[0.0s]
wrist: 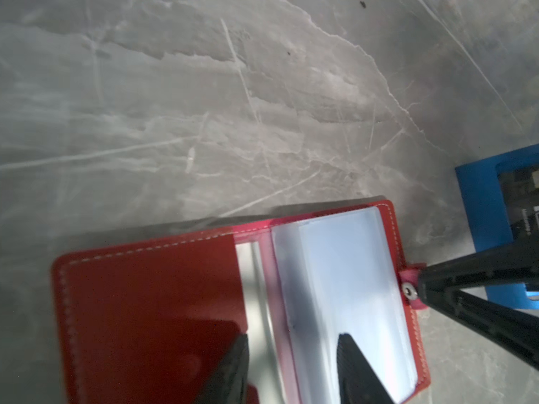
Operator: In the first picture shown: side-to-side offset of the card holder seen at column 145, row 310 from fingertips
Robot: Best guess: 0.052 metres left.
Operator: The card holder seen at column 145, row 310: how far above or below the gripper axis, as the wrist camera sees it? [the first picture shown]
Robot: 0.022 metres up in the wrist view.
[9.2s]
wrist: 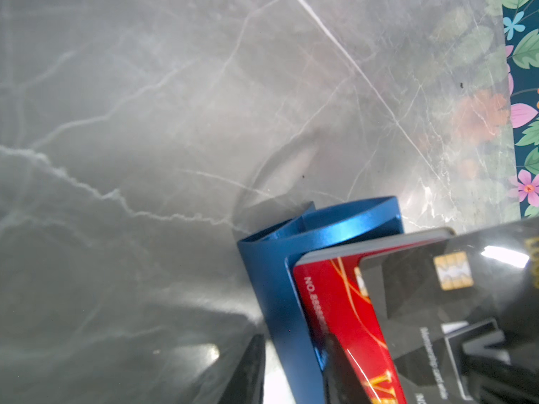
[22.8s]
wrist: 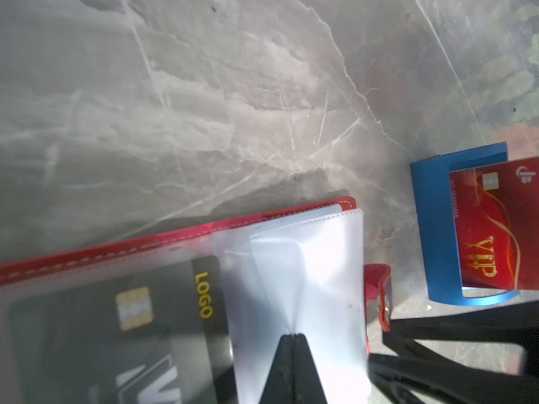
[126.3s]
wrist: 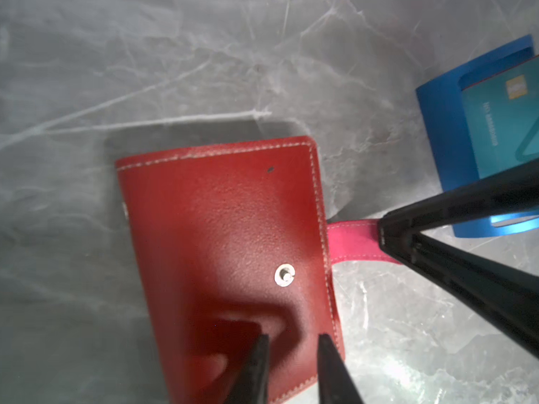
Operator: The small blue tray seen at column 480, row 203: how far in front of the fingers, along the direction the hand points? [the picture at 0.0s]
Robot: 0.100 metres ahead.
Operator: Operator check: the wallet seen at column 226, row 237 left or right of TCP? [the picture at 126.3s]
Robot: I'm going with left.
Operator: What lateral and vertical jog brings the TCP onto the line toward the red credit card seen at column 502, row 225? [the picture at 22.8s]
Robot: Adjust 0.145 metres right and 0.006 metres up.
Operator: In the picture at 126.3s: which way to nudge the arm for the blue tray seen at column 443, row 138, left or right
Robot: right
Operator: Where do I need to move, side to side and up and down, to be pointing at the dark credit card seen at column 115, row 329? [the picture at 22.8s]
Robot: About 0.054 metres left and 0.026 metres up.
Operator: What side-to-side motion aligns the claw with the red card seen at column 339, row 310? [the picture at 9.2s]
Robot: It's 0.015 metres right.
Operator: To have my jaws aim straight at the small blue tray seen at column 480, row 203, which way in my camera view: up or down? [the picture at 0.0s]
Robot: I'd say up.
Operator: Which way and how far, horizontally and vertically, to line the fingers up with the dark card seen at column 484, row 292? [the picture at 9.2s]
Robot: It needs 0.054 metres right and 0.038 metres up.
